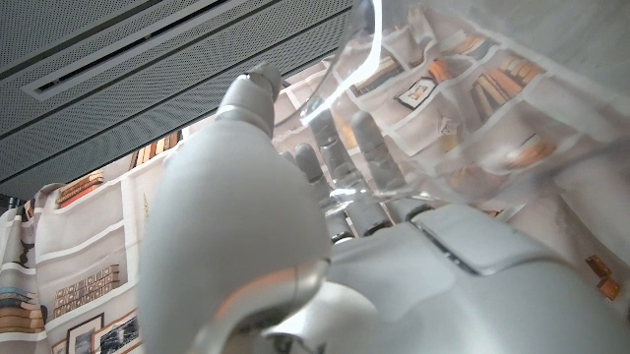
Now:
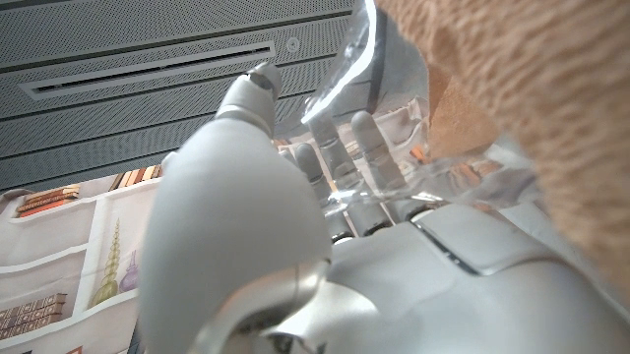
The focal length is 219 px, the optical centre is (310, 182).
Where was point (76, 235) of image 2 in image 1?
[111, 214]
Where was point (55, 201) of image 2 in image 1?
[85, 188]
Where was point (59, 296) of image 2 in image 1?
[113, 267]
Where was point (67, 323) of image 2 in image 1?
[125, 287]
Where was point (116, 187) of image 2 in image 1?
[134, 165]
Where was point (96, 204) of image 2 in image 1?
[121, 184]
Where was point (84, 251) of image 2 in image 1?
[122, 227]
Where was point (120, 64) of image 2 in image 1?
[106, 43]
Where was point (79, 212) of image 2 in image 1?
[108, 194]
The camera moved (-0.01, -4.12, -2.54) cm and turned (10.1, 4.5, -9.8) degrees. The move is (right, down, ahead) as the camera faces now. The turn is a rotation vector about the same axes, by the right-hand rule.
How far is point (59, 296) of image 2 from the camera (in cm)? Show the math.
In image 1: (113, 267)
Lens distortion: small, but non-square pixels can throw off triangulation
Estimated depth: about 48.8 cm
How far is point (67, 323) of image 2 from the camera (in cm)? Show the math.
In image 1: (125, 287)
Lens distortion: small, but non-square pixels can throw off triangulation
Estimated depth: about 46.1 cm
